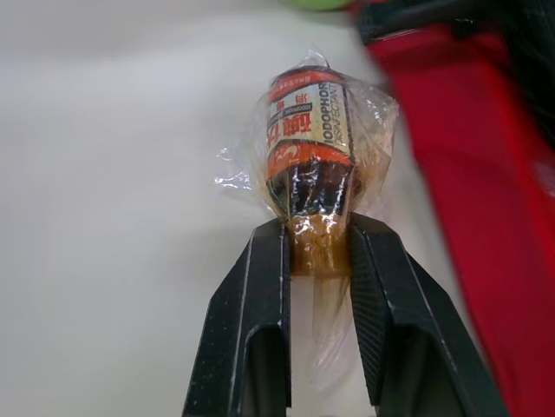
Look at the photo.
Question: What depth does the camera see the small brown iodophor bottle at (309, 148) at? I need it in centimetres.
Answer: Close to 9.8 centimetres.

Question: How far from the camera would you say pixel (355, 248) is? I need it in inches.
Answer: Pixel (355, 248) sits about 3.3 inches away.

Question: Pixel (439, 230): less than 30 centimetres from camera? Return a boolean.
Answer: true

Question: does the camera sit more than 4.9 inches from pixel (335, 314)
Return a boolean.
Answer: false

